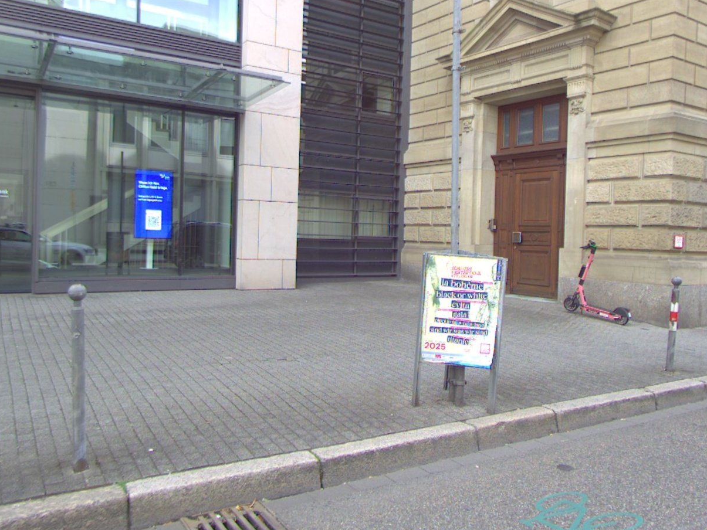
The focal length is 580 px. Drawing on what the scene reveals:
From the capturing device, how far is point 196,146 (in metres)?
31.0

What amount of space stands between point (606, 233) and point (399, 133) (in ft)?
18.7

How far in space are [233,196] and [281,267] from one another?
166 cm

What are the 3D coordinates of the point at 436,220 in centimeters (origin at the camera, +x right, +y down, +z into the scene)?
(192, -100, 1349)

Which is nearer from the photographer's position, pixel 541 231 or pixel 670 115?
pixel 670 115

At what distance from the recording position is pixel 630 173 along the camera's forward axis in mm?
9972

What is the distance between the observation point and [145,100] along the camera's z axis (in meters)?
10.4

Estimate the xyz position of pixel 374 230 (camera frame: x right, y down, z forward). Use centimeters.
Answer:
(52, -86, 1495)

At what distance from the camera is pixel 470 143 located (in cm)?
1254

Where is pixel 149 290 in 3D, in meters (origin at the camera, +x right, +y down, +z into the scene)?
(-3.61, 0.44, 10.04)

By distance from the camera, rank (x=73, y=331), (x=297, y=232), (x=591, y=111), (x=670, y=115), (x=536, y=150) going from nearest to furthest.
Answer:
(x=73, y=331) < (x=670, y=115) < (x=591, y=111) < (x=536, y=150) < (x=297, y=232)

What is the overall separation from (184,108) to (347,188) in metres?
4.45

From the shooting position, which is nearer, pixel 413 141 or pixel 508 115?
pixel 508 115

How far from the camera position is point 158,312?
26.3 ft

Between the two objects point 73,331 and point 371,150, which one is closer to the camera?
point 73,331

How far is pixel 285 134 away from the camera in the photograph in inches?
452

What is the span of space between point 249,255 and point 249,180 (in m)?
1.42

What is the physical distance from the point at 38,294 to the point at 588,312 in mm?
9001

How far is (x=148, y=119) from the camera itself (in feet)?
95.3

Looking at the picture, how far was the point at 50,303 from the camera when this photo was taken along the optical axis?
27.1 feet

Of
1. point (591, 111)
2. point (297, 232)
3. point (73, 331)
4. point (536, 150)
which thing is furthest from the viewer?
point (297, 232)

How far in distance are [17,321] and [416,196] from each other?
9307mm

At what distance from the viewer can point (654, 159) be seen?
9.62m
